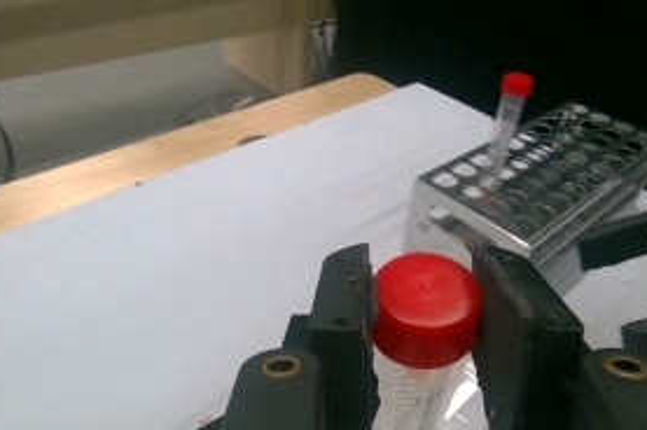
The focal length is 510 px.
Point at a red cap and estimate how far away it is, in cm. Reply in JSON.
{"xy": [428, 300], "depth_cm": 9.5}
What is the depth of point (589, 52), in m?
0.98
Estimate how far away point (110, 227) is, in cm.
41.6
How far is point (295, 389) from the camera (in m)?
0.07
